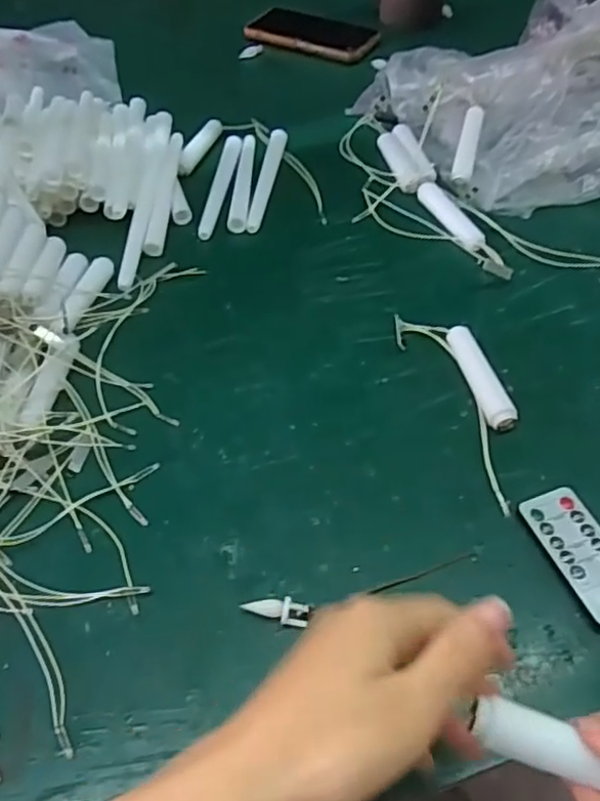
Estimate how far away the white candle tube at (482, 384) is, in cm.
46.1
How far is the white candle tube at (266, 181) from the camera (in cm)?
64.0
